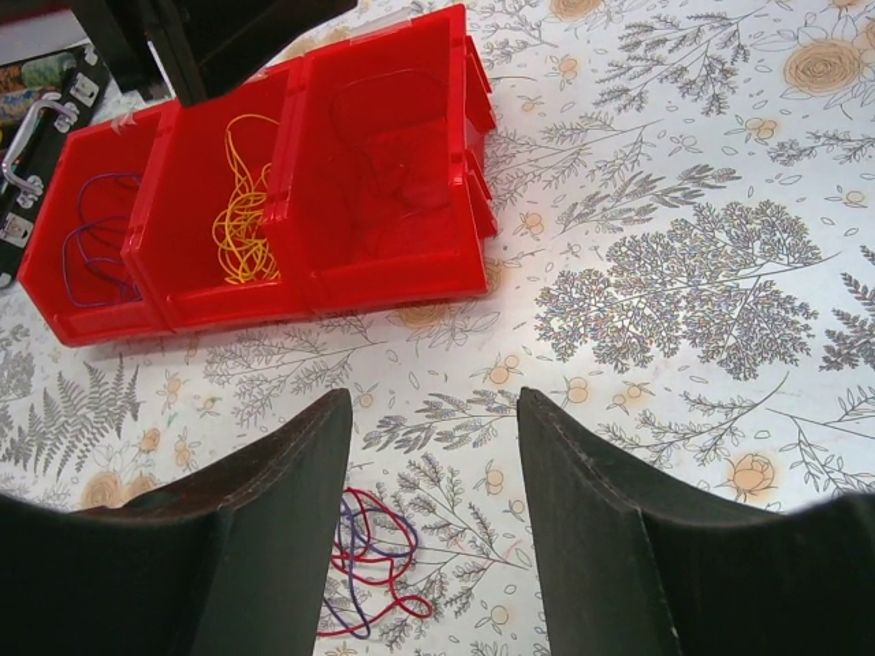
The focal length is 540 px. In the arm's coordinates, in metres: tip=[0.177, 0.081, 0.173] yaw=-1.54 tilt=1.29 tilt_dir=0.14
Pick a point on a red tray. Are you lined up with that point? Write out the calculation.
Red tray: pixel (378, 215)
Spot straight below the gripper: (548, 479)
Error right in the picture ≈ -0.110 m
Error up in the picture ≈ 0.194 m
Picture right, in the arm's axes = (cos(yaw), sin(yaw)) = (cos(-1.54), sin(-1.54)) = (0.031, -1.000)
Picture up, in the arm's axes = (-sin(yaw), cos(yaw)) = (1.000, 0.031)
Move = error right · picture right + error up · picture up = -0.110 · (0.031, -1.000) + 0.194 · (1.000, 0.031) = (0.191, 0.116) m
Target = tip + move = (0.177, 0.081) + (0.191, 0.116) = (0.368, 0.197) m
Distance to move = √(0.191² + 0.116²) = 0.223 m
Lined up (within 0.02 m)? 0.223 ≥ 0.02, so no
